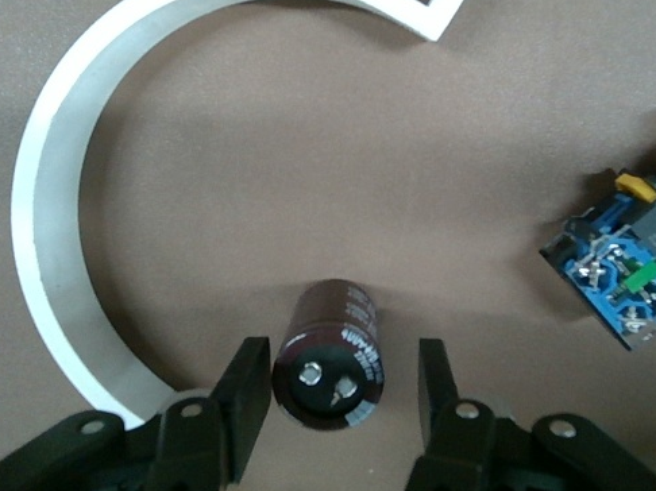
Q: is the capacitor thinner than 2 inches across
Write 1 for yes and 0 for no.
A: 1
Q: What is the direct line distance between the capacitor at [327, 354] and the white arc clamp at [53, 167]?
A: approximately 4.0 inches
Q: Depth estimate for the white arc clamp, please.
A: approximately 6.2 inches
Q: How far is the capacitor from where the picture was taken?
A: approximately 5.3 inches
